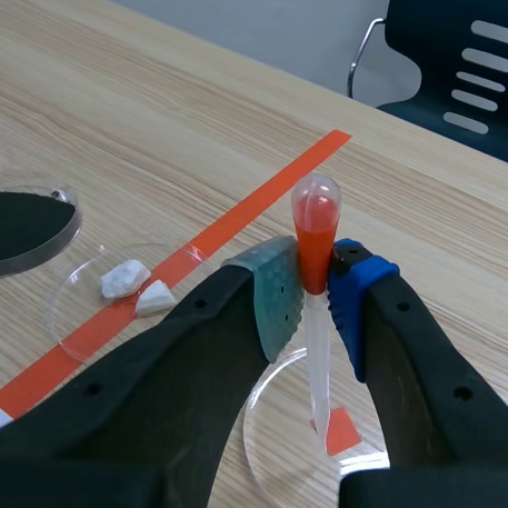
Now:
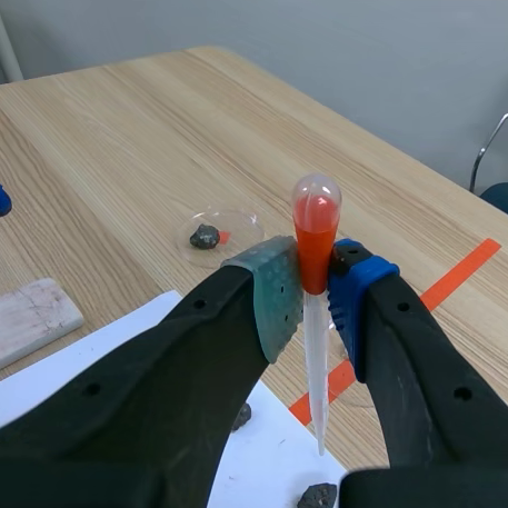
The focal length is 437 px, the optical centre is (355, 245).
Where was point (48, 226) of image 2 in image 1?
out of view
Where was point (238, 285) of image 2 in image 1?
on the gripper
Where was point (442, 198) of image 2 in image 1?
[276, 92]
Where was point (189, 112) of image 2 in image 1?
out of view
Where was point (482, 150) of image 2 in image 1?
[354, 65]
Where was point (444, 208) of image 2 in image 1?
[277, 103]
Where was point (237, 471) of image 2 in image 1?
out of view
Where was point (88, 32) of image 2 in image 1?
out of view
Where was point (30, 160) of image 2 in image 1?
out of view
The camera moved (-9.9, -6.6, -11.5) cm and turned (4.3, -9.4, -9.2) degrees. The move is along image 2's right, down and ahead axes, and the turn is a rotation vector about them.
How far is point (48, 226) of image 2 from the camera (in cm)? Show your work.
Same point in image 1: out of view, so can't triangulate
Depth by eye ≈ 45.6 cm
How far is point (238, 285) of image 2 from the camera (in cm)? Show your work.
Same point in image 1: it moves with the camera, so can't triangulate
Depth by eye ≈ 9.0 cm
